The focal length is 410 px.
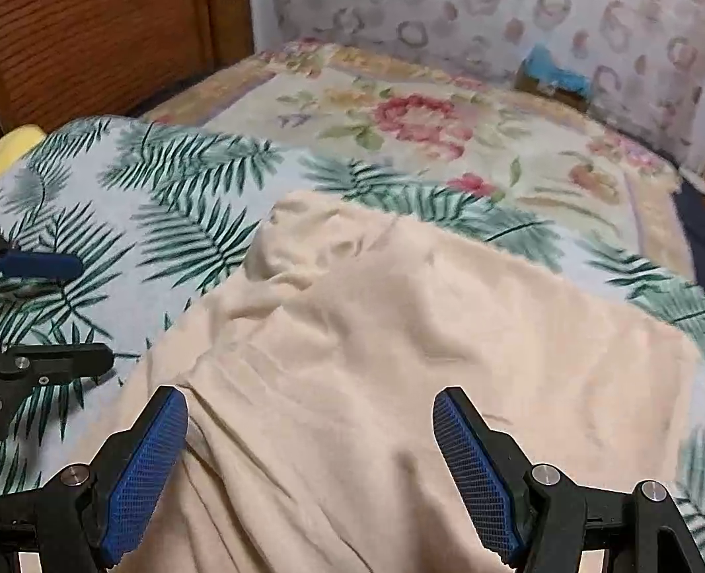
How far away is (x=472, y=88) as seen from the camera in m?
0.994

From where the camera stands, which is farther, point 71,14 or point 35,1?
point 71,14

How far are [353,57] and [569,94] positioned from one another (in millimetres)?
840

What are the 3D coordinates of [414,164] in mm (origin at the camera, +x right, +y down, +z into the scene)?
(108, -205, 683)

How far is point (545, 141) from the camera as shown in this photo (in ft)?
2.686

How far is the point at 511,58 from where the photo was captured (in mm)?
1451

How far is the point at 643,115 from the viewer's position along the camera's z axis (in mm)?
1296

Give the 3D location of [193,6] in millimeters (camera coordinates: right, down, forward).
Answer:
(-432, -802, 925)

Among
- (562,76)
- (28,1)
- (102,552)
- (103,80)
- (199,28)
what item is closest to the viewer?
(102,552)

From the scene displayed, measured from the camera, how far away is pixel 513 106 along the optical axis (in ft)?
3.085

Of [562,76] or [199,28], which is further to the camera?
[562,76]

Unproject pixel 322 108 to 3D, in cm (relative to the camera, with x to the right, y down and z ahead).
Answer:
(-5.8, -37.6, 82.1)

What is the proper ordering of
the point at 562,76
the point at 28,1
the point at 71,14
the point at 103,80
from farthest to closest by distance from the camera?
the point at 562,76, the point at 103,80, the point at 71,14, the point at 28,1

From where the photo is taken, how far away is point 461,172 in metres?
0.679

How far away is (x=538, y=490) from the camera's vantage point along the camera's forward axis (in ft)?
0.230

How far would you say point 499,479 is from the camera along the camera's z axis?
76mm

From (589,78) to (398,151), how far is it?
1.240 metres

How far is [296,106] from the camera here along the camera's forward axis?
2.675ft

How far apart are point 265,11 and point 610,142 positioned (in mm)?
1718

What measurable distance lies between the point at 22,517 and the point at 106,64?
3.428 feet

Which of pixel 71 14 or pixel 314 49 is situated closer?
pixel 71 14

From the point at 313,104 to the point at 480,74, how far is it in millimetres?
1094

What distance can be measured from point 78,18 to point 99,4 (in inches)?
2.73
